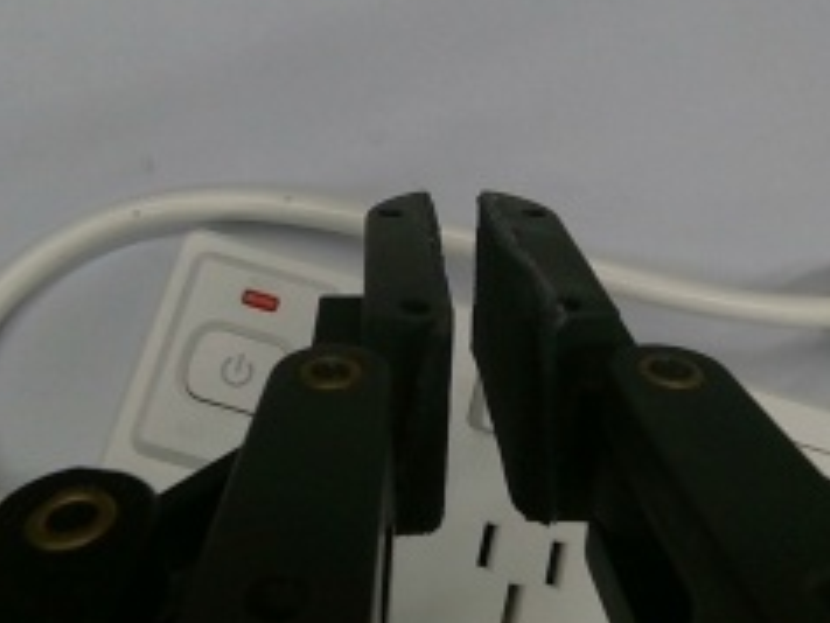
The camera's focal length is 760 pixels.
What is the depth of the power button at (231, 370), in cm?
14.1
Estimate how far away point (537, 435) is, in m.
0.081
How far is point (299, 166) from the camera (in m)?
0.179
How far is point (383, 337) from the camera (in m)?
0.078
